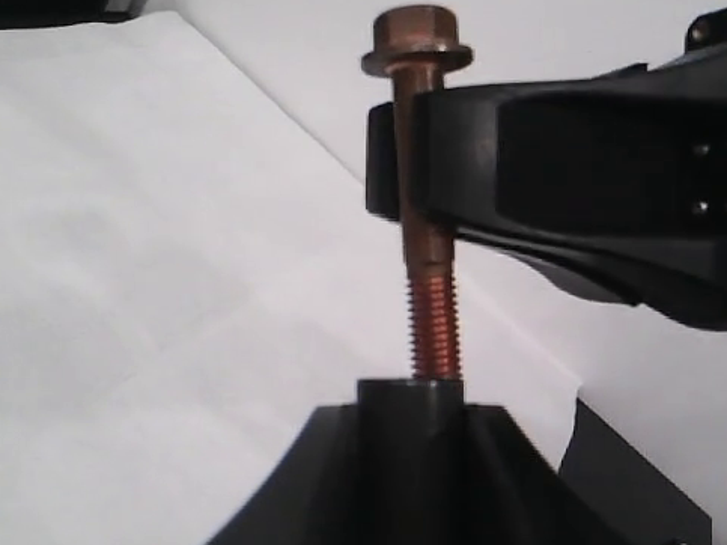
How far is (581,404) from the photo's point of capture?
2.507 feet

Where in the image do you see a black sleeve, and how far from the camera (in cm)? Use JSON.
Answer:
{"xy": [407, 526], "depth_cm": 10.3}

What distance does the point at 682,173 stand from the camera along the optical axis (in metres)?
0.136

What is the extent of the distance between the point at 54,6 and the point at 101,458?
1.625ft

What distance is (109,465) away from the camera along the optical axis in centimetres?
42.3

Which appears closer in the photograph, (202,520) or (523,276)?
(202,520)

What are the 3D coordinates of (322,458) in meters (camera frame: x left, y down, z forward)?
(0.005, 0.024, 0.096)

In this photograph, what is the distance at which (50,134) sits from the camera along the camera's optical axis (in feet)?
1.915

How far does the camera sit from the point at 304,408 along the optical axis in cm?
53.4

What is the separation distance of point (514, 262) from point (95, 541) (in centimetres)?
49.9

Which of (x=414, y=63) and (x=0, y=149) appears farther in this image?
(x=0, y=149)

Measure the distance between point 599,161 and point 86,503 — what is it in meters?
0.357

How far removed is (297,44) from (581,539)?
760 millimetres

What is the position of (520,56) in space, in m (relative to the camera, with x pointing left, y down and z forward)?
(-0.145, -0.200, 0.680)

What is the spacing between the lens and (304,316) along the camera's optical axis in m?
0.604

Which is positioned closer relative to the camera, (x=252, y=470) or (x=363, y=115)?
(x=252, y=470)

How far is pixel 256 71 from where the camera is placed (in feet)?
2.680

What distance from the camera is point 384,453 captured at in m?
0.106
